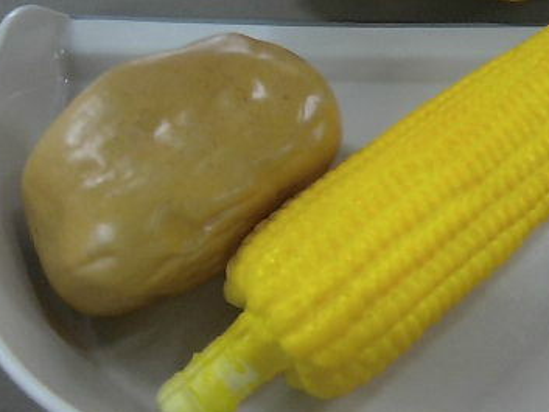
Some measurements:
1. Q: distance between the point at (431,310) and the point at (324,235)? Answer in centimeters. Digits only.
3.4
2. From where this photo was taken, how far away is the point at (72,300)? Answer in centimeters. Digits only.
19.7
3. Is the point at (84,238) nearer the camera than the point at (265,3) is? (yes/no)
Yes.
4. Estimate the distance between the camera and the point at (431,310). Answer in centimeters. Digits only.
18.4
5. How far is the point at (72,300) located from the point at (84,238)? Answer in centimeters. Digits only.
2.0
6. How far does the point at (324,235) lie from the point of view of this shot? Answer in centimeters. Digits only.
18.2
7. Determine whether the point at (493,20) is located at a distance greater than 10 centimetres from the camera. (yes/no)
Yes.
